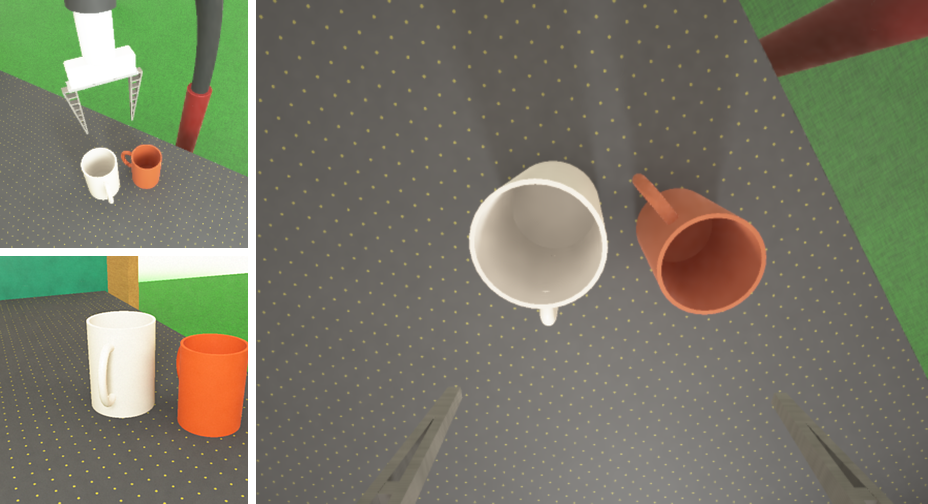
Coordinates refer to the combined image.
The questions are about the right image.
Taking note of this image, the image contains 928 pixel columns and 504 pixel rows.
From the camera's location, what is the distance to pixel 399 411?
0.40m

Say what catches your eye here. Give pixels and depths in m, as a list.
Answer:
- mug (540, 238): 0.320 m

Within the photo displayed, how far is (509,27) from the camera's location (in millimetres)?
263

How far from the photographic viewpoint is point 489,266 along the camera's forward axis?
22.3cm

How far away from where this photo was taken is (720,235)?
0.30 metres

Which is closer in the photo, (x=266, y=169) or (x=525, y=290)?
(x=525, y=290)

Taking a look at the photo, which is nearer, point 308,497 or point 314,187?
point 314,187

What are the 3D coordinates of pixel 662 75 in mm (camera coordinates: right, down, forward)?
(59, -148, 277)

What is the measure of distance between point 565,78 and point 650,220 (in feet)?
0.45

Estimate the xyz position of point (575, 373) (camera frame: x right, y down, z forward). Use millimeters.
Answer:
(-19, 139, 381)

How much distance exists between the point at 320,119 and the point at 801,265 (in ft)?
1.53

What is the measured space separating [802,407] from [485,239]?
0.42 m

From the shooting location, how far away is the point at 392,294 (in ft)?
1.12

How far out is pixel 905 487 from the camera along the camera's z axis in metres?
0.46

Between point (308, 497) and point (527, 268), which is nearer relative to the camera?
point (527, 268)

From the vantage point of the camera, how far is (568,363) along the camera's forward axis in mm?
376

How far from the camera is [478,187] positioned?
1.003 ft

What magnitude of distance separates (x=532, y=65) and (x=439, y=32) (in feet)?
0.25
